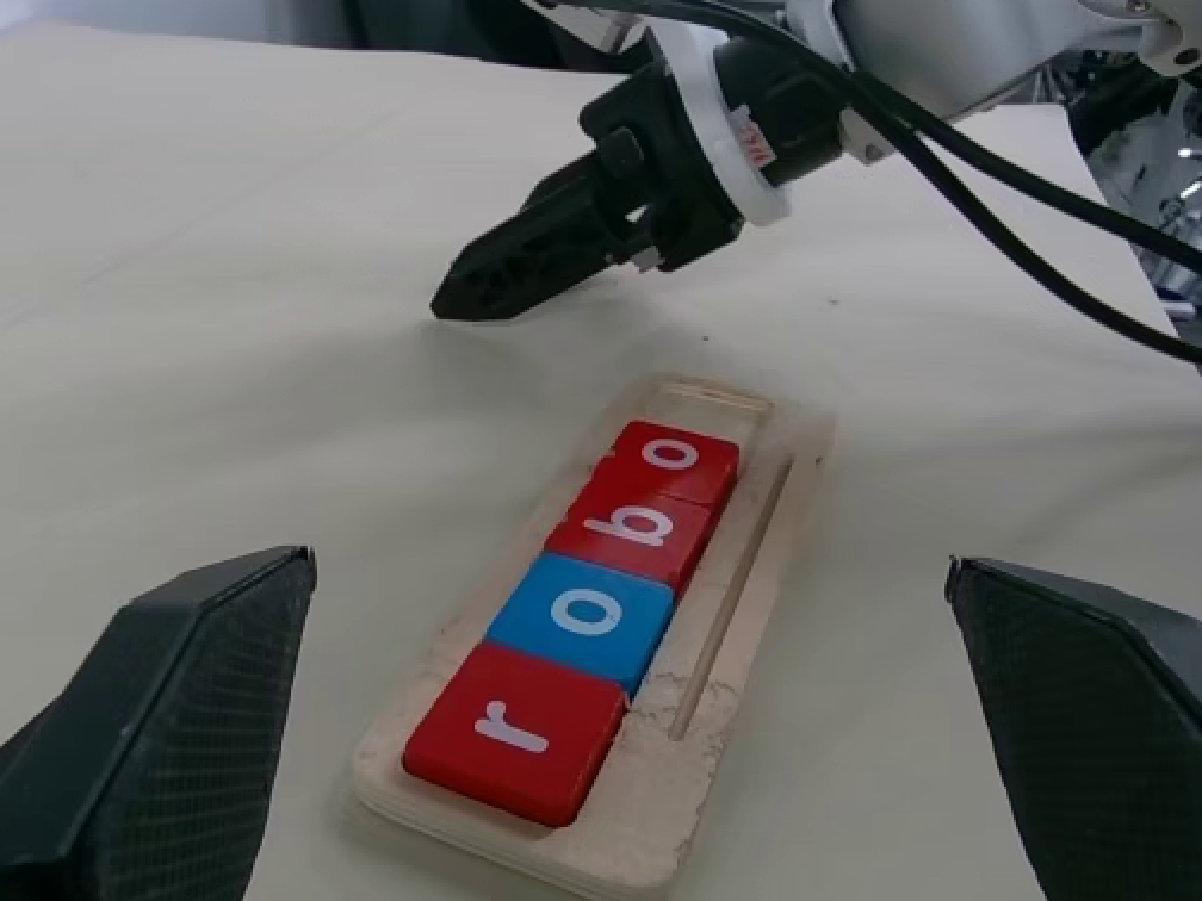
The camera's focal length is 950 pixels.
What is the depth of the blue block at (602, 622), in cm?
21.9
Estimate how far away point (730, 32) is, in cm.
25.1
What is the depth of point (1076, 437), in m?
0.304
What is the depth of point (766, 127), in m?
0.273
